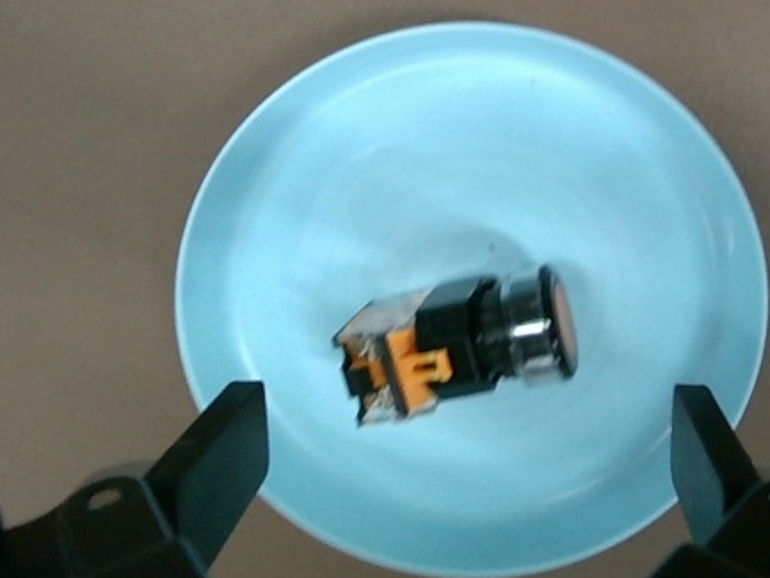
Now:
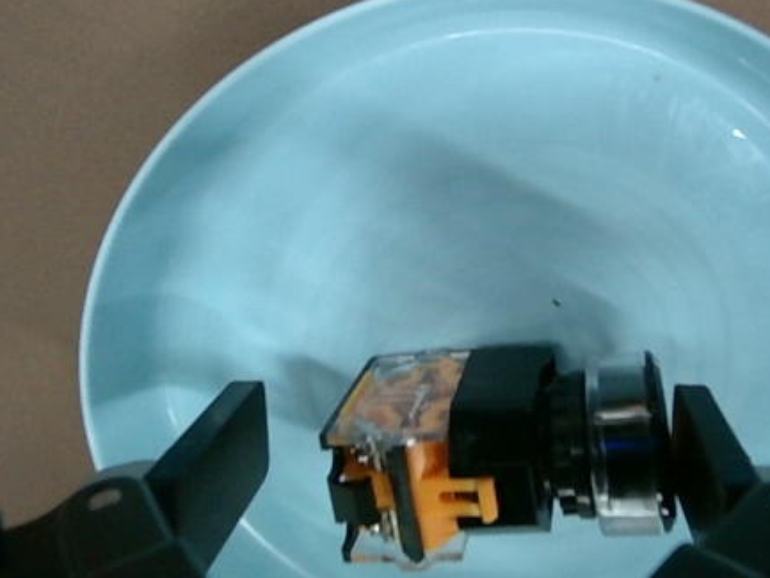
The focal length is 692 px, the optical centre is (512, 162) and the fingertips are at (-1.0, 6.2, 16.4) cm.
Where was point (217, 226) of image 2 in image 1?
[258, 216]
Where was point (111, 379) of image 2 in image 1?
[197, 324]
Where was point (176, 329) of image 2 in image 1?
[237, 291]
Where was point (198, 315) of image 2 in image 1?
[250, 280]
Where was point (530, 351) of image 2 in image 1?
[474, 280]
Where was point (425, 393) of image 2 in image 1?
[402, 310]
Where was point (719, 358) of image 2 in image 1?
[614, 276]
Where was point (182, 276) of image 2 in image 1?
[238, 254]
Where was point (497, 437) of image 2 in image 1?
[445, 324]
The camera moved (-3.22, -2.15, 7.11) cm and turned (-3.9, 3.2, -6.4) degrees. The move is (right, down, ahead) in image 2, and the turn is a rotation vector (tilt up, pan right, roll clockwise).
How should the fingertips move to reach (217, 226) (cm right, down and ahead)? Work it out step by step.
Match in image 1: (258, 216)
Lens distortion: small
Corrected for the turn = (258, 216) rotated by (3.9, -3.2, 6.4) degrees = (212, 138)
Disparity in y = 138 − 226 = -88 px
Pixels from centre = 138 − 162 = -24 px
Depth = (focal length × move down − pixels from centre × move ahead) / disparity = (692 × (-2.15) − (-24) × 7.11) / (-88) = (-1487.8 − (-170.64)) / (-88) = -1317.16 / (-88) = 15.0 cm
Right of the camera = (x − centre x) × depth / focal length = (217 − 512) × 15.0 / 692 = -6.4 cm
Down from the camera = (y − centre y) × depth / focal length = (226 − 162) × 15.0 / 692 = 1.4 cm
Offset = (right, down, depth) − fingertips = (-6.4, 1.4, 15.0) − (-1.0, 6.2, 16.4) = (-5.4, -4.8, -1.4) cm
Would the fingertips close on that exact spot? no
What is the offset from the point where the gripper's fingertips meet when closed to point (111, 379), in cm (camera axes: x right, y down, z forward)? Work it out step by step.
Match in image 1: (197, 324)
Lens distortion: small
Corrected for the turn = (197, 324) rotated by (3.9, -3.2, 6.4) degrees = (139, 240)
Disparity in y = 240 − 379 = -139 px
Pixels from centre = 240 − 162 = 78 px
Depth = (focal length × move down − pixels from centre × move ahead) / disparity = (692 × (-2.15) − 78 × 7.11) / (-139) = (-1487.8 − 554.58) / (-139) = -2042.38 / (-139) = 14.7 cm
Right of the camera = (x − centre x) × depth / focal length = (111 − 512) × 14.7 / 692 = -8.5 cm
Down from the camera = (y − centre y) × depth / focal length = (379 − 162) × 14.7 / 692 = 4.6 cm
Offset = (right, down, depth) − fingertips = (-8.5, 4.6, 14.7) − (-1.0, 6.2, 16.4) = (-7.5, -1.6, -1.7) cm
Would the fingertips close on that exact spot? no
